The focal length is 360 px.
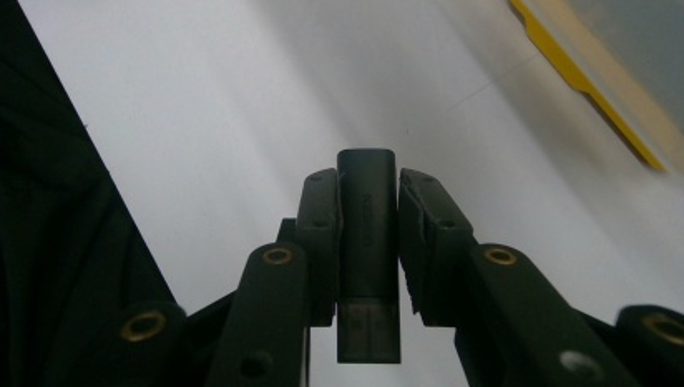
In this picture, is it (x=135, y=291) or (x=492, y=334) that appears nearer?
(x=492, y=334)

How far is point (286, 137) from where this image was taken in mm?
238

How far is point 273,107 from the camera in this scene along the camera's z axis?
0.793 ft

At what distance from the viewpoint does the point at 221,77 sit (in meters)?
0.245

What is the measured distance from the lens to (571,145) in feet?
0.764

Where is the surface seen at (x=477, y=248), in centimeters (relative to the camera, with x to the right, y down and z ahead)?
(2.8, 1.1, 7.4)

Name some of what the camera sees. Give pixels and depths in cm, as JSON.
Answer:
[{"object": "dark USB stick", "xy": [367, 248], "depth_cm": 9.6}]

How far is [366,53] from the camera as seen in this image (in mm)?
246

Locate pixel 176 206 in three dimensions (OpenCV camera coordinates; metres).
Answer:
(-0.107, 0.009, 0.233)

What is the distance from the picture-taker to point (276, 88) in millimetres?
243

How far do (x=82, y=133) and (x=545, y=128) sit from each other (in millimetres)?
373

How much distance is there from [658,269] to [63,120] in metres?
0.465

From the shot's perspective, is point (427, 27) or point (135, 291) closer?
point (427, 27)

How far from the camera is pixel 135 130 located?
0.791 feet

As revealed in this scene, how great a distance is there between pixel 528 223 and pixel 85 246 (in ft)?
1.139

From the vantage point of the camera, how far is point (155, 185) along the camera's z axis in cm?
23.5

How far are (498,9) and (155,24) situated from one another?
24.1 centimetres

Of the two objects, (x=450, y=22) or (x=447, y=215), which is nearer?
(x=447, y=215)
